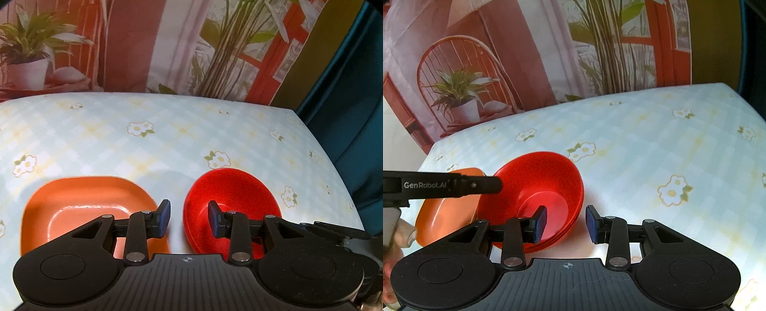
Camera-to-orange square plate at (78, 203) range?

16.6 centimetres

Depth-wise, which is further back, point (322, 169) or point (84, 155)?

point (322, 169)

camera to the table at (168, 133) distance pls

29.3 centimetres

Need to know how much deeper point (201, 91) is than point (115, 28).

18.9 centimetres

